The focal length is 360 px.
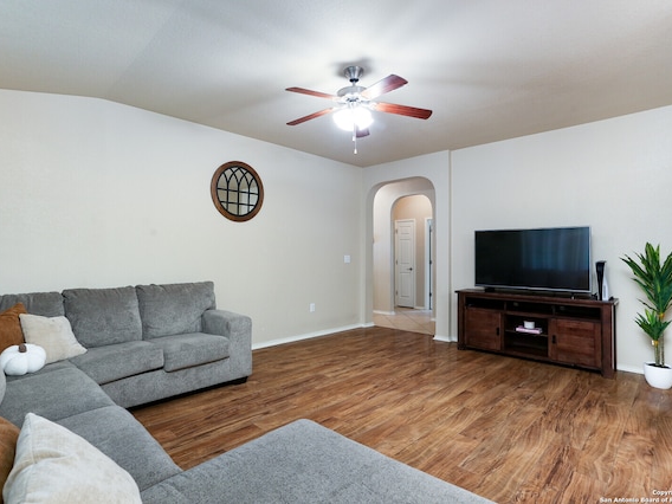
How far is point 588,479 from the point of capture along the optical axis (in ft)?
6.17

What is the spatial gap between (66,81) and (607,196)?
508 centimetres

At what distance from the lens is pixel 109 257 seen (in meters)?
3.28

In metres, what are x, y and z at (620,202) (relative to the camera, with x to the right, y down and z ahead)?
(2.87, -0.50, 3.71)

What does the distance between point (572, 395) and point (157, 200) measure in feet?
13.6

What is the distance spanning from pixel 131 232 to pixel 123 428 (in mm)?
2457

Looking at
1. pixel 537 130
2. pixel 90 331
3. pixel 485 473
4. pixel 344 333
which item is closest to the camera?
pixel 485 473

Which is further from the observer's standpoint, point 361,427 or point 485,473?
point 361,427

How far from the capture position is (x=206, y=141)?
12.9 feet

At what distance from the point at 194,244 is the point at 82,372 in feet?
6.10

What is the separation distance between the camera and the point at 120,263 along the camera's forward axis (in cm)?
334

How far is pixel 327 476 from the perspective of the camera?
3.64ft

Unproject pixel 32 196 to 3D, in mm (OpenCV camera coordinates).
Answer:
(-2520, -456, 2871)

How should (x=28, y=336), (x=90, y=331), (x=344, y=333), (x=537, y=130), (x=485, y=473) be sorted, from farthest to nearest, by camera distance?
(x=344, y=333), (x=537, y=130), (x=90, y=331), (x=28, y=336), (x=485, y=473)

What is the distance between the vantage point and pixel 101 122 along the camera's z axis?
3.19m

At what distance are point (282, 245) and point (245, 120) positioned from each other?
164 centimetres

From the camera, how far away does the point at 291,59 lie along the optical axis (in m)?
2.49

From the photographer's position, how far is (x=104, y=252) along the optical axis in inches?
128

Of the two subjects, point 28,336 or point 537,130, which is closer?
point 28,336

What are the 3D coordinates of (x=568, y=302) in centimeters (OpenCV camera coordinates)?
(227, 49, 357)

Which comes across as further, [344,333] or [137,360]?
[344,333]

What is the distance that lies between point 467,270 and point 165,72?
4023 mm

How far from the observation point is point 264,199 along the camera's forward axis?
4.46m
